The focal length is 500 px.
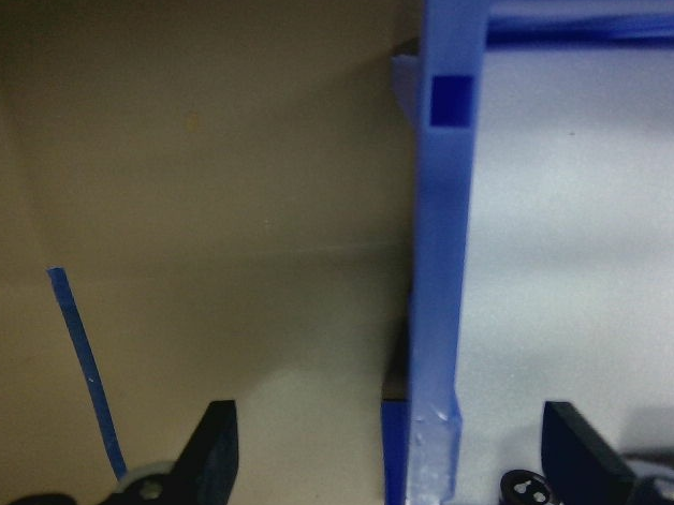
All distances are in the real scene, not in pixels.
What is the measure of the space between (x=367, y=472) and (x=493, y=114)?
230 mm

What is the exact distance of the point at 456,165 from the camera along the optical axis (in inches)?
4.18

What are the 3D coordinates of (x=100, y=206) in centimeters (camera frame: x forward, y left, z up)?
(26.0, 12.4, 2.4)

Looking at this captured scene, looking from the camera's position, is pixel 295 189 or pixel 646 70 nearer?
pixel 646 70

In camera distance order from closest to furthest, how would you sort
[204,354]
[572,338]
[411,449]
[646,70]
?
[411,449]
[646,70]
[572,338]
[204,354]

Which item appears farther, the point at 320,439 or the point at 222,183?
the point at 320,439

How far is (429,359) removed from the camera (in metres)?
0.124

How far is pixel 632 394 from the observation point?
25.4 cm

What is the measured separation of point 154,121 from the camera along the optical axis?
24.4 cm

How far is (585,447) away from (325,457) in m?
0.226

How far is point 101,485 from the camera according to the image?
332mm

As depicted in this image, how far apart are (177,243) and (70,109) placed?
82 millimetres

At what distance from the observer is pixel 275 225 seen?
25.9 cm

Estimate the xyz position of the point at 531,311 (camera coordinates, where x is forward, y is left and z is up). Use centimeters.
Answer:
(23.8, -9.3, -2.8)

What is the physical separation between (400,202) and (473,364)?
8.9 cm

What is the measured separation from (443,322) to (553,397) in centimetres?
17.2

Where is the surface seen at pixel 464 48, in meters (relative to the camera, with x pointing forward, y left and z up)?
(0.098, -0.025, 0.040)

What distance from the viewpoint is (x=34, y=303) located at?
28.4cm

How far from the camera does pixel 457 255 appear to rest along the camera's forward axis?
0.372 ft

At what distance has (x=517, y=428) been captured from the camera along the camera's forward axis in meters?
0.267

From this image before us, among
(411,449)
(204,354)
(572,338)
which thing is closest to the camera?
(411,449)

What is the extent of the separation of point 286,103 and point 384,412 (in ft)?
0.599

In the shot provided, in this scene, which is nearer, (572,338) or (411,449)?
(411,449)
